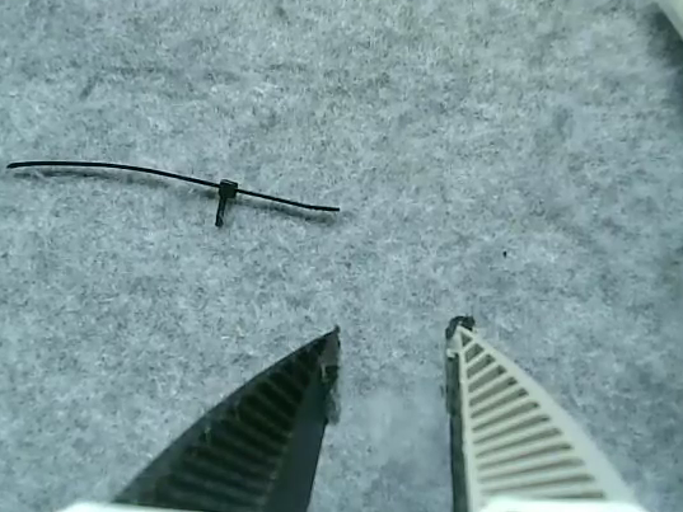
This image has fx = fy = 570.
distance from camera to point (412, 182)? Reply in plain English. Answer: In camera coordinates, point (412, 182) has a depth of 0.164 m.
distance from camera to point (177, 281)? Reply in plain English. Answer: In camera coordinates, point (177, 281) has a depth of 0.174 m.
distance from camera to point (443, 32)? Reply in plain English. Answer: In camera coordinates, point (443, 32) has a depth of 0.169 m.
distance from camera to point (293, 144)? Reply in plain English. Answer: In camera coordinates, point (293, 144) has a depth of 0.173 m.
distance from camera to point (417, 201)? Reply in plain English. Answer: In camera coordinates, point (417, 201) has a depth of 0.163 m.
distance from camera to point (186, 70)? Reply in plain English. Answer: In camera coordinates, point (186, 70) has a depth of 0.183 m.
